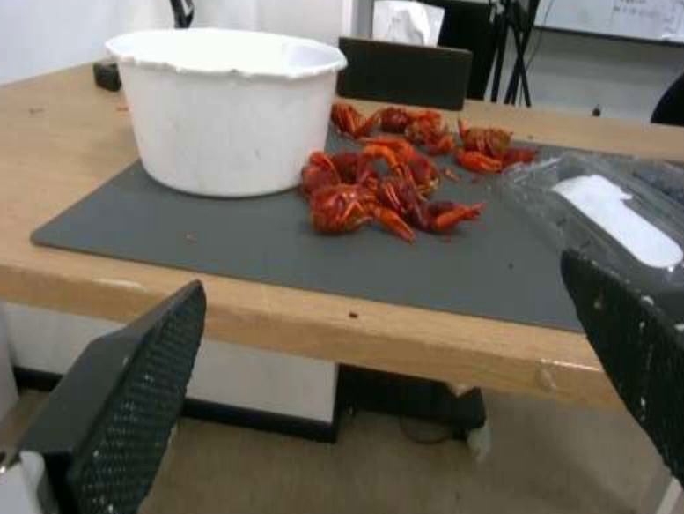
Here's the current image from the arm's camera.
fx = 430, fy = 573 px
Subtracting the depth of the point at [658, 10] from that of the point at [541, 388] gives -200 cm.
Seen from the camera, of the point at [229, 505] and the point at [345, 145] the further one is the point at [229, 505].
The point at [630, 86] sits 259 cm from the camera.
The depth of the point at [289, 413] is 121 cm.
